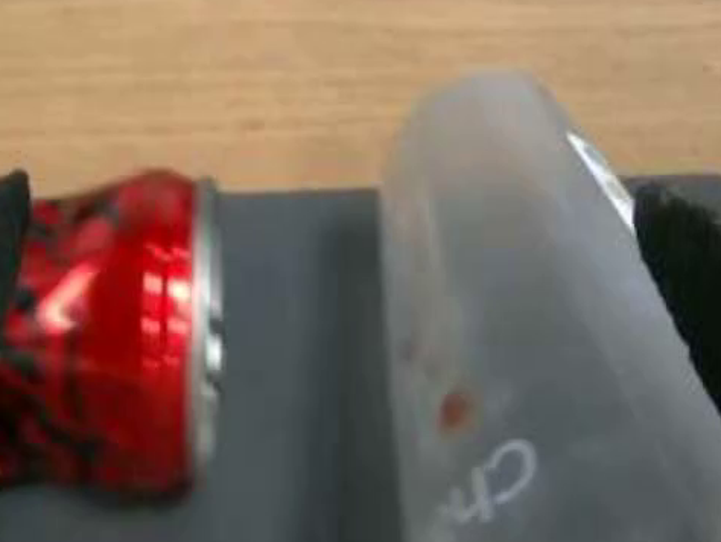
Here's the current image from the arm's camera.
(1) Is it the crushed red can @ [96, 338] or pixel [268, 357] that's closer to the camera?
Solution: the crushed red can @ [96, 338]
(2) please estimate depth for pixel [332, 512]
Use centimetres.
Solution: 18.3 centimetres
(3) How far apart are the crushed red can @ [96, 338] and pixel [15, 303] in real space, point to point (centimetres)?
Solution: 1.8 centimetres
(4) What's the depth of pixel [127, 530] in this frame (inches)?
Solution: 6.8 inches
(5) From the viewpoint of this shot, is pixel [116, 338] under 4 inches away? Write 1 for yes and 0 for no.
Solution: 0
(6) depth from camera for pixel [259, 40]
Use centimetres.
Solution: 28.6 centimetres
